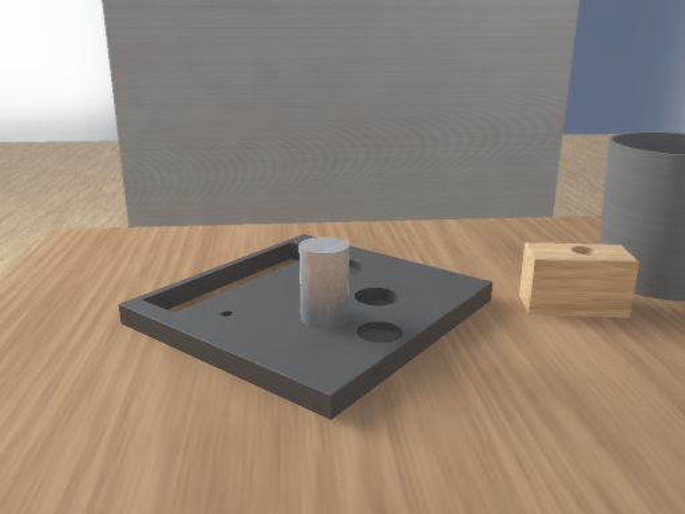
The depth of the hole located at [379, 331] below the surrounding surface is 0.5 centimeters.
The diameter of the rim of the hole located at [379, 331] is 2.7 centimeters.
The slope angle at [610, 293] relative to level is 90 degrees.
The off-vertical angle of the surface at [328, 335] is 89 degrees.
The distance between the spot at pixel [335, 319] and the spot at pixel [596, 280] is 17.1 centimeters.
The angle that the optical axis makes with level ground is 20 degrees.
